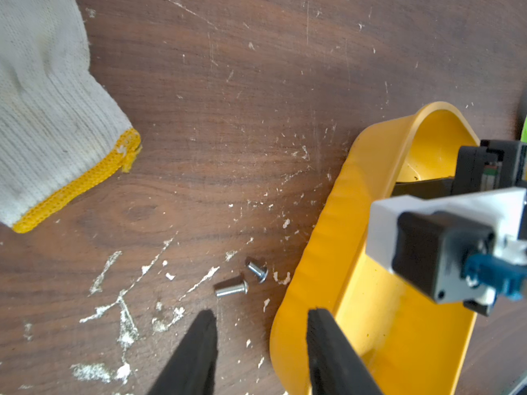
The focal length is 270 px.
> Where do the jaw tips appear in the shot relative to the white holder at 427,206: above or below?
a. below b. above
a. below
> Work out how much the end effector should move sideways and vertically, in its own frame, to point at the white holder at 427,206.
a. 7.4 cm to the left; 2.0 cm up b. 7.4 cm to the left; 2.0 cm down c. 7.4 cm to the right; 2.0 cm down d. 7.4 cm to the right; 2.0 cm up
d. 7.4 cm to the right; 2.0 cm up
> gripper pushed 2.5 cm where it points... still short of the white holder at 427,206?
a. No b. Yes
b. Yes
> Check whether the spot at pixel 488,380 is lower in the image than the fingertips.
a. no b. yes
b. yes
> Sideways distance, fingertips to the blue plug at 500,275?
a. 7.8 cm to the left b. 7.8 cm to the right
b. 7.8 cm to the right
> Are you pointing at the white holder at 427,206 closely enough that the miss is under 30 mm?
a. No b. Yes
a. No
